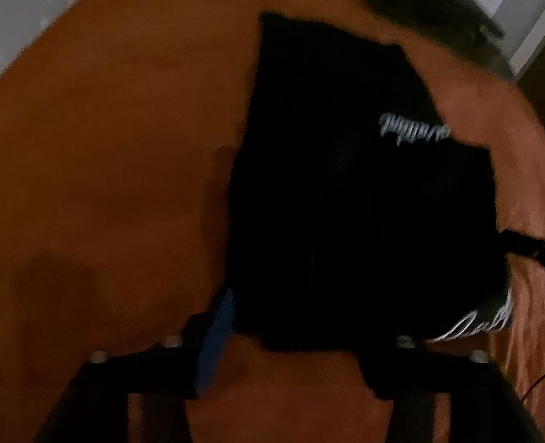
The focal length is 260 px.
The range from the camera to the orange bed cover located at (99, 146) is 20.7 cm.
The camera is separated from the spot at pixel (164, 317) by 16.8 cm.
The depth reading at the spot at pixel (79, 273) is 16.5 cm.
